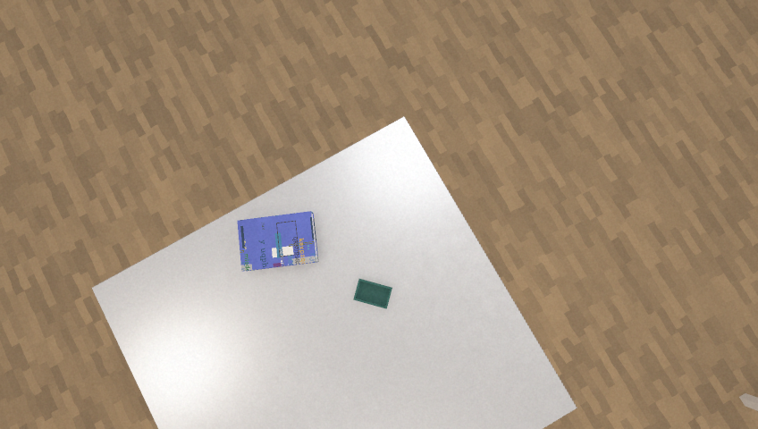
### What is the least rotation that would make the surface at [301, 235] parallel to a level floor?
0 deg

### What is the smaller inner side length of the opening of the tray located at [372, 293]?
43 millimetres

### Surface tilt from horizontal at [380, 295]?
0 deg

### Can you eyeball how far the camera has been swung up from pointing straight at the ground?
7 deg

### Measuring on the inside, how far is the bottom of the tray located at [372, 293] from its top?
9 millimetres

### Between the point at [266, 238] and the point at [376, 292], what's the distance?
292 millimetres

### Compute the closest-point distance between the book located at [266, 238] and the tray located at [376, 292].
107 millimetres

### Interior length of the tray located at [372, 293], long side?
74 millimetres

